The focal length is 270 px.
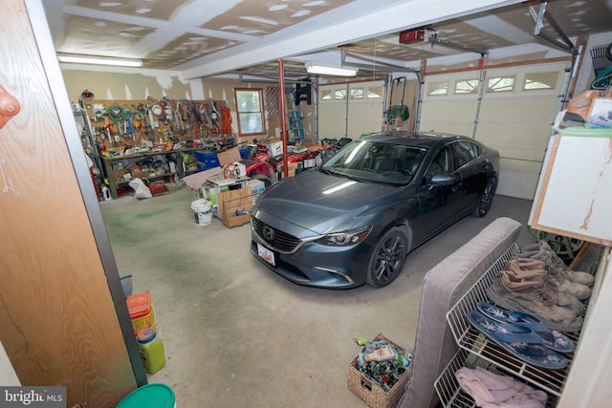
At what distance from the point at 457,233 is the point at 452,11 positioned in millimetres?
2680

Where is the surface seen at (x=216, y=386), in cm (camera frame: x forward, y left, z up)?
(177, 58, -119)

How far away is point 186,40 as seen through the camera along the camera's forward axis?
12.9 ft

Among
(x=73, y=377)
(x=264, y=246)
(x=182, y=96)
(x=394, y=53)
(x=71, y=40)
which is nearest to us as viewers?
(x=73, y=377)

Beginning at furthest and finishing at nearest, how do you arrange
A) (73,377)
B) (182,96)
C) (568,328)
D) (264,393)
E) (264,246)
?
(182,96), (264,246), (264,393), (73,377), (568,328)

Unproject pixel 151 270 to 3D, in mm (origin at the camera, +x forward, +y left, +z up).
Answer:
(3090, 1752, -759)

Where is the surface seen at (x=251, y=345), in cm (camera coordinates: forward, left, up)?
(207, 41, -108)

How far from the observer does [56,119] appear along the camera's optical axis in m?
1.09

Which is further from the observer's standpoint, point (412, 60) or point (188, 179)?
point (412, 60)

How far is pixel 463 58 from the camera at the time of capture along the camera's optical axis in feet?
18.5

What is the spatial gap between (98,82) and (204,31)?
4113 millimetres

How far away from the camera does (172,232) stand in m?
4.06

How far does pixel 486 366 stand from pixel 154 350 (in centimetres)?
208

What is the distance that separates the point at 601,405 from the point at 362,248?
1569 millimetres

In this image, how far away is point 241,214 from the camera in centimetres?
423

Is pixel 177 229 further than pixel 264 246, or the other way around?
pixel 177 229

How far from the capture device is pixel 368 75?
6.84 meters

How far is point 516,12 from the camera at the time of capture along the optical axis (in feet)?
10.1

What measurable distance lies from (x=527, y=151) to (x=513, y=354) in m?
5.52

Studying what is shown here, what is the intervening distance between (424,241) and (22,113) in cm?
320

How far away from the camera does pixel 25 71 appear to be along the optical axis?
1002 mm

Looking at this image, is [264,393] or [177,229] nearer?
[264,393]

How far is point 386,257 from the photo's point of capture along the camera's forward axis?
2574mm
